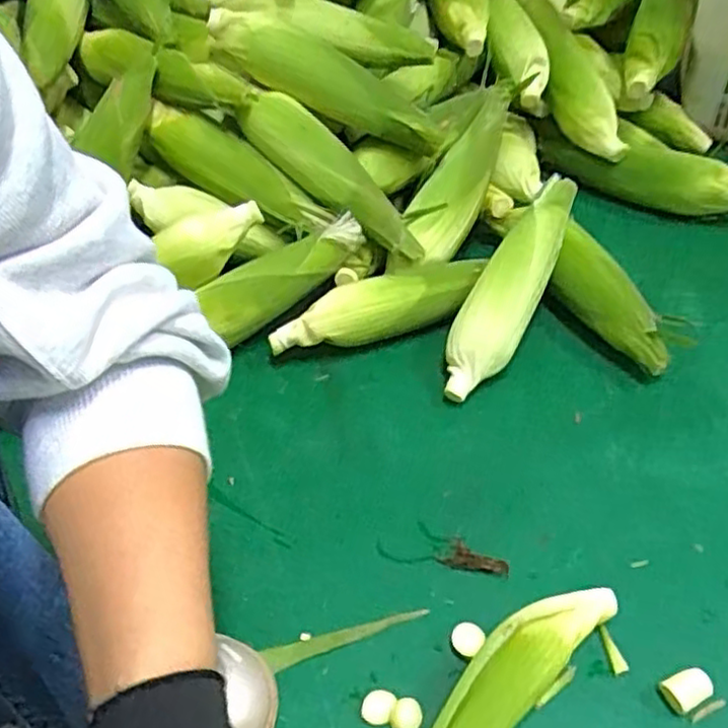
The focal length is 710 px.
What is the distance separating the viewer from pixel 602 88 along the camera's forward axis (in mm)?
894

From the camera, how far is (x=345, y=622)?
1.733 ft

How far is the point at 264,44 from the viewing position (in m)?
0.73

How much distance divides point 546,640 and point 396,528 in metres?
0.15

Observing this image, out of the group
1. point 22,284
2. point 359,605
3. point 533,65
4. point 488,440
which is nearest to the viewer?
point 22,284

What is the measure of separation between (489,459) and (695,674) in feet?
0.75

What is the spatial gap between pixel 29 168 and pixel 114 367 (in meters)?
0.08

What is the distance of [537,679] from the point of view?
0.46 m

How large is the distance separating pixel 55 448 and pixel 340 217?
498 mm

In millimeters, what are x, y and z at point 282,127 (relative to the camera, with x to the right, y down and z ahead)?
(-86, -250, 745)

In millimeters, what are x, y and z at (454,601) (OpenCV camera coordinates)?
(69, 180, 536)

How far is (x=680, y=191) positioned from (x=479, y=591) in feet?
1.77

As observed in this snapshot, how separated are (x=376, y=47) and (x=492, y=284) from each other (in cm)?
29.2

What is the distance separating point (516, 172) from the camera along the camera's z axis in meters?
0.84

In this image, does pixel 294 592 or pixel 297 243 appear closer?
pixel 294 592

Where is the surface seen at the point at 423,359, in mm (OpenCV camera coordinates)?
(60, -5, 720)

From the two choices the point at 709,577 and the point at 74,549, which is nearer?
the point at 74,549

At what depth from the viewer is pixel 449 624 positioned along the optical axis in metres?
0.52

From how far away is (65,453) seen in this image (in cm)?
28.4

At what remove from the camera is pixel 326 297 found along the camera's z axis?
2.365ft

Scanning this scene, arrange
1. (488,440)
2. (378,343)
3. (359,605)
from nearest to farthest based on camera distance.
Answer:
(359,605)
(488,440)
(378,343)

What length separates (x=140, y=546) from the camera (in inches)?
9.82

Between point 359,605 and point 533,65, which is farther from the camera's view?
point 533,65
